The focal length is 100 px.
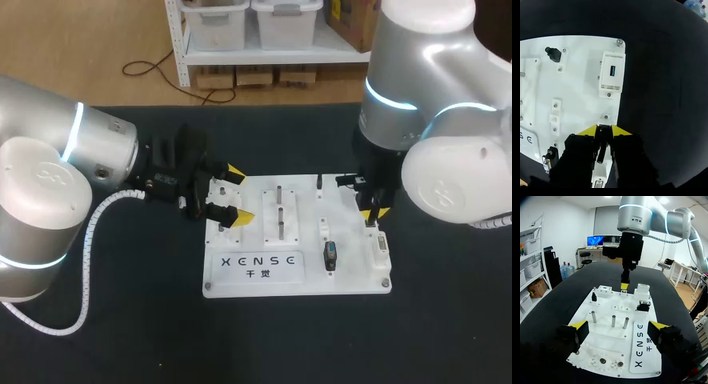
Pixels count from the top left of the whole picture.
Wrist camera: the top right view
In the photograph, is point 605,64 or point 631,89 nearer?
point 605,64

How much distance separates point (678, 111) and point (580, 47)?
19.9 centimetres

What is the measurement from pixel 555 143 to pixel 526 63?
0.502 feet

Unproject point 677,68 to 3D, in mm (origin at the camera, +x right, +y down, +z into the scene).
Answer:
(118, -46, 155)

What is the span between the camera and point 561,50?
0.133 meters

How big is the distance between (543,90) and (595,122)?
0.098m

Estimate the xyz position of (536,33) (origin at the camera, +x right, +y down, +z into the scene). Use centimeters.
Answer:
(-15.8, -12.3, 13.2)

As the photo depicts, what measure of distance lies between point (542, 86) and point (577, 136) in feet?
0.339

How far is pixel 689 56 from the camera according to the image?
0.516 ft

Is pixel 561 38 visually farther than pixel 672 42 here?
No

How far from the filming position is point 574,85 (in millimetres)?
137

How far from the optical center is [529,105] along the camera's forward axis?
127 millimetres

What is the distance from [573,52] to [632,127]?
147 mm

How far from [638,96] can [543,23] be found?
0.772 ft

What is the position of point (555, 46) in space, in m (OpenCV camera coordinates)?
(-0.095, -0.078, 0.133)

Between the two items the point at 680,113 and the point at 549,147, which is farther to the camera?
the point at 680,113

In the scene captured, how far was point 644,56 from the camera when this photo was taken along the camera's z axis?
149 millimetres

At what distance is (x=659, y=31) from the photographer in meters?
0.151

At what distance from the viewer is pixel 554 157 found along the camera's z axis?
113 mm

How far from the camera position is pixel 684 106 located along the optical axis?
157 millimetres

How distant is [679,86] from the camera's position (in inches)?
6.12
